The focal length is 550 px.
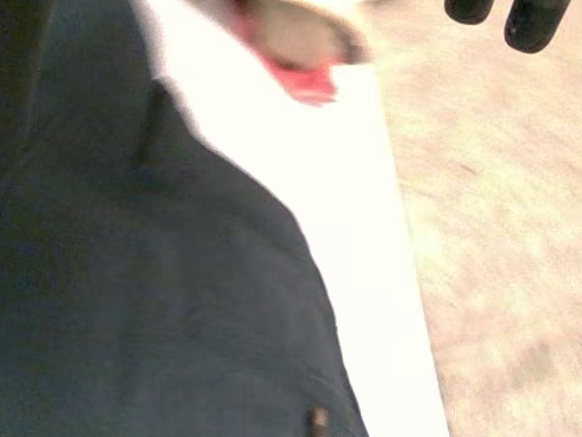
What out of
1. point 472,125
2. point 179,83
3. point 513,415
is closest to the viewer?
point 179,83

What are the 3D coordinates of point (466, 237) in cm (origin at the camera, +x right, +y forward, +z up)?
(20.9, 64.8, -2.2)

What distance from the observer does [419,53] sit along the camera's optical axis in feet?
2.58

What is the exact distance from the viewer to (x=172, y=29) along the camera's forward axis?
1.172 ft

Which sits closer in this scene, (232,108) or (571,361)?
(232,108)

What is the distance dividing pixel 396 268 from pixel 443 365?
117 millimetres

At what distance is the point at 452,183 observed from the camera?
68.3cm

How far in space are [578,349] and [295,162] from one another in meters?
0.34

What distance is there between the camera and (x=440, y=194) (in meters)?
0.69

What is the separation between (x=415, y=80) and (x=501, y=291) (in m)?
0.33

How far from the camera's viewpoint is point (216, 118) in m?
0.37

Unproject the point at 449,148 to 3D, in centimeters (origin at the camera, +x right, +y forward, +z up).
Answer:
(20.7, 70.2, 9.1)

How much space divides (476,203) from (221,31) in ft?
1.28

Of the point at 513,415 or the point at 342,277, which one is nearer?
the point at 342,277

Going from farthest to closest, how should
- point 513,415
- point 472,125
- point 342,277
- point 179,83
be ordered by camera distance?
1. point 472,125
2. point 513,415
3. point 342,277
4. point 179,83

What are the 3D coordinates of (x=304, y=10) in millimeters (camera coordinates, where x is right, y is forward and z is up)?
(11, 421, 165)

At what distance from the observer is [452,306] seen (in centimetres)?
62.8

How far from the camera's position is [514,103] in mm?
674

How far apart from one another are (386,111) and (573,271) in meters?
0.34

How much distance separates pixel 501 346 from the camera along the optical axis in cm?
58.5

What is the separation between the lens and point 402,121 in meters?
0.76

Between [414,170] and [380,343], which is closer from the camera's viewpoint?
[380,343]

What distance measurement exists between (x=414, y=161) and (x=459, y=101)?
10.2 cm
